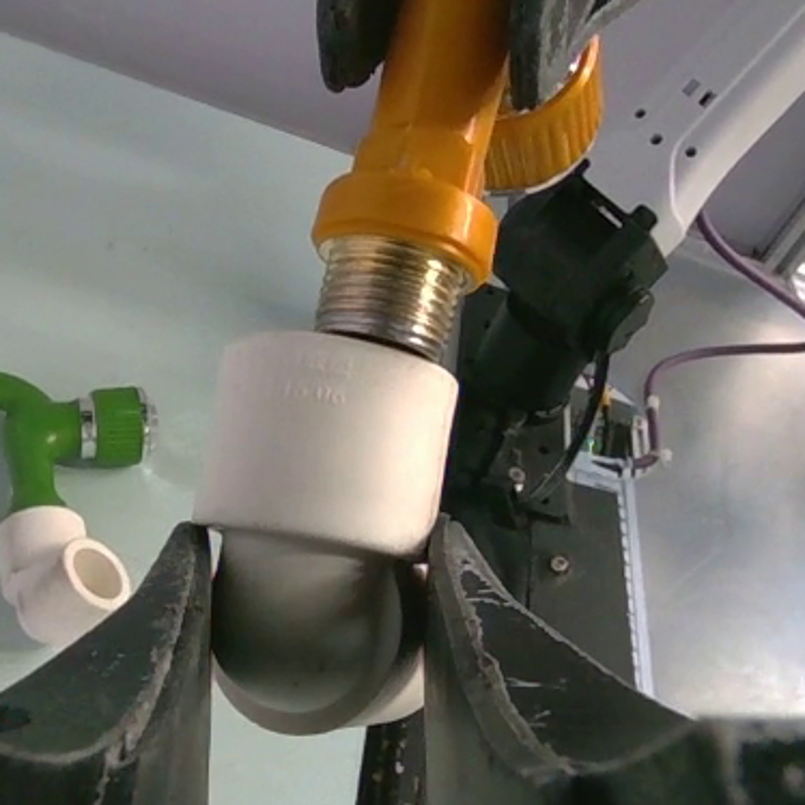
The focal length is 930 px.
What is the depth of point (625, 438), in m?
0.59
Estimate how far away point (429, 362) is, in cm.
13.2
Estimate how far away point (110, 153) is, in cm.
65.0
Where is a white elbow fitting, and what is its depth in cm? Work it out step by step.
Location: (61, 575)
Edges: (7, 601), (96, 541)
Size in the image = sqrt((96 - 7)^2 + (601 - 541)^2) = 107 px
True size: about 4.2 cm
Depth = focal length * true size / size in the image = 930 * 4.2 / 107 = 36.5 cm
